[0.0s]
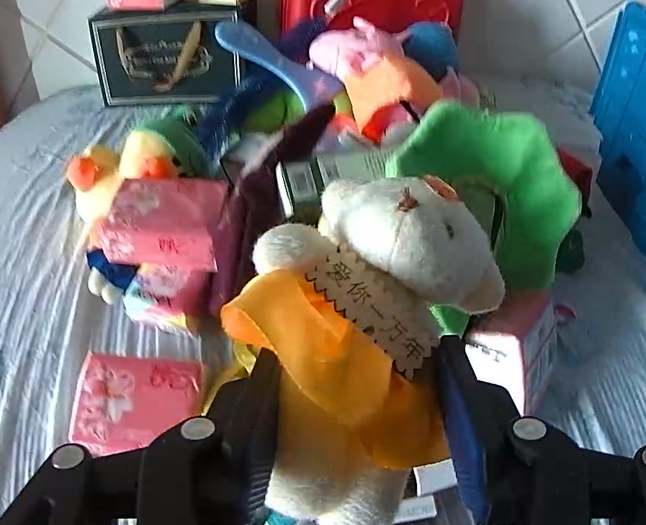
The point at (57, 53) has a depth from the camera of 72.0cm.
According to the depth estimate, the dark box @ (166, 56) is 63.9cm from the camera.
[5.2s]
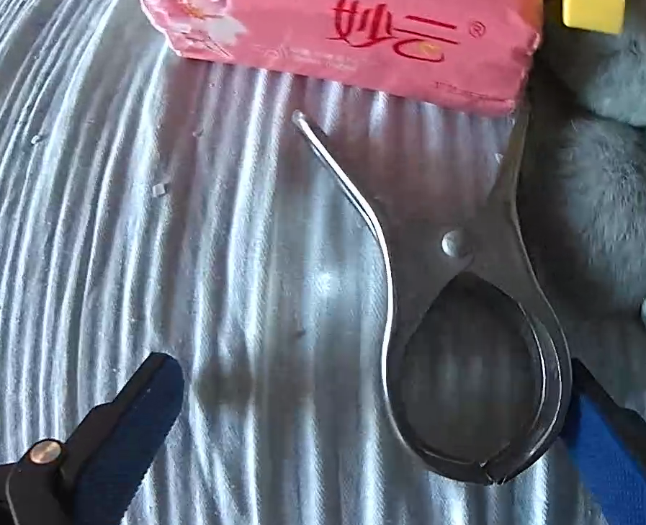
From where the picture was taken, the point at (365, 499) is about 10.7cm away.
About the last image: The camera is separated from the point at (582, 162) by 10.2cm.
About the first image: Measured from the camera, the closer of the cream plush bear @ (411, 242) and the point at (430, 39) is the cream plush bear @ (411, 242).
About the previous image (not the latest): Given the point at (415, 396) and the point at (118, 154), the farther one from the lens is the point at (118, 154).
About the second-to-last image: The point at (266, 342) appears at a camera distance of 10.4cm.
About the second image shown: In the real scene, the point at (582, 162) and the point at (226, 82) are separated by 11.6cm, point to point.
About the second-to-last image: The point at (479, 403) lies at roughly 8.6cm from the camera.
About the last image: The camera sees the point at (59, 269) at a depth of 13.0cm.
